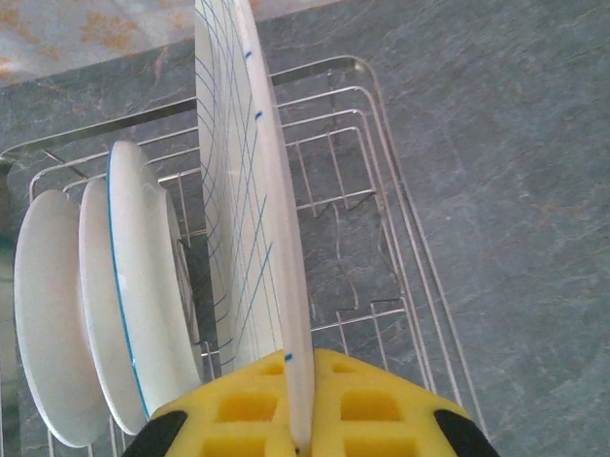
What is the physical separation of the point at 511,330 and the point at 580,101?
227 mm

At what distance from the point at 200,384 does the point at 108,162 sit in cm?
13.5

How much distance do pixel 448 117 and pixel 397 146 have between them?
2.24 inches

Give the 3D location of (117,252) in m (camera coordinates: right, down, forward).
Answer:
(-0.083, 0.011, 0.167)

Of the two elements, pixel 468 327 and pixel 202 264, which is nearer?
pixel 468 327

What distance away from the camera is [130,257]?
6.71 inches

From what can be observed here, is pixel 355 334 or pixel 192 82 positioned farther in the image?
pixel 192 82

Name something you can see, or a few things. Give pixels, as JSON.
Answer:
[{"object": "plaid plate", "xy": [248, 190]}]

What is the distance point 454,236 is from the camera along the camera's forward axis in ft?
1.15

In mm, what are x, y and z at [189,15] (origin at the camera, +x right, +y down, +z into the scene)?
(-119, -220, 388)

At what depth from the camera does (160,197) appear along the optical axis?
22.7 centimetres

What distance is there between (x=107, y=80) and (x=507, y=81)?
0.42m

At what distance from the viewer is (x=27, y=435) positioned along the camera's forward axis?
372 mm

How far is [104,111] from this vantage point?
0.42m

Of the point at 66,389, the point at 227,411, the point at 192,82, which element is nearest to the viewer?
the point at 227,411

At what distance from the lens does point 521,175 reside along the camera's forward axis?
352 mm

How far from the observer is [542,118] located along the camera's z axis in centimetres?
35.7

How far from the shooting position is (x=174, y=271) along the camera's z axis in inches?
7.96
